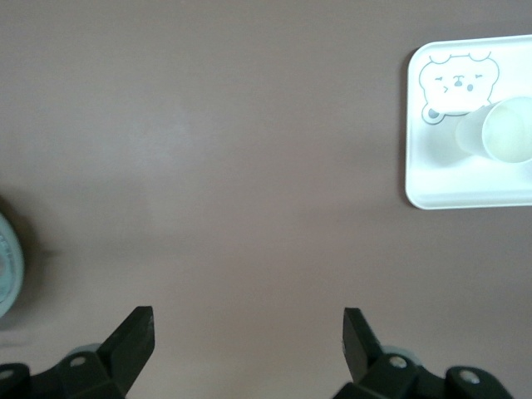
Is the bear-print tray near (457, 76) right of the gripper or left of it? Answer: right
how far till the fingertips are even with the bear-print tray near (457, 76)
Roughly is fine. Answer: 28 cm
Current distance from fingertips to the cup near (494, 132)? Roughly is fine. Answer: 44 cm
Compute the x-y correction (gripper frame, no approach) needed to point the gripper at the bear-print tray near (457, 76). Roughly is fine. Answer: right: 26 cm; up: 21 cm
